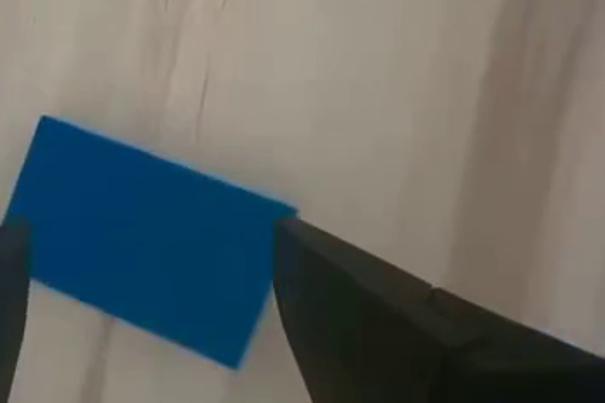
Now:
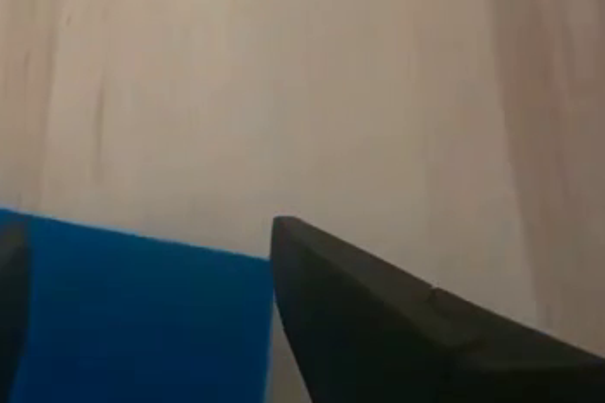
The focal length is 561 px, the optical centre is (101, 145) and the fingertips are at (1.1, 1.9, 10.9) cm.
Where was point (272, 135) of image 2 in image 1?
[312, 118]
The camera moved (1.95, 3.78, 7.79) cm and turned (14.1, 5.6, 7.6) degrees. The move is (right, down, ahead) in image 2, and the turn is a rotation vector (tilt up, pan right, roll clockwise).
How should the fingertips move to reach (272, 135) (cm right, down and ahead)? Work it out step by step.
Match in image 1: (312, 118)
Lens distortion: small
With the camera's turn undone = (312, 118) rotated by (-14.1, -5.6, -7.6) degrees = (257, 232)
Shift in y = 232 - 135 = 97 px
Pixels from centre = 232 - 145 = 87 px
Depth = (focal length * move down - pixels from centre * move ahead) / shift = (561 * 3.78 - 87 * 7.79) / 97 = (2120.58 - 677.73) / 97 = 1442.85 / 97 = 14.9 cm
Right of the camera = (x - centre x) * depth / focal length = (272 - 101) * 14.9 / 561 = 4.5 cm
Down from the camera = (y - centre y) * depth / focal length = (135 - 145) * 14.9 / 561 = -0.3 cm
Offset = (right, down, depth) - fingertips = (4.5, -0.3, 14.9) - (1.1, 1.9, 10.9) = (3.4, -2.2, 4.0) cm
Between the fingers? no
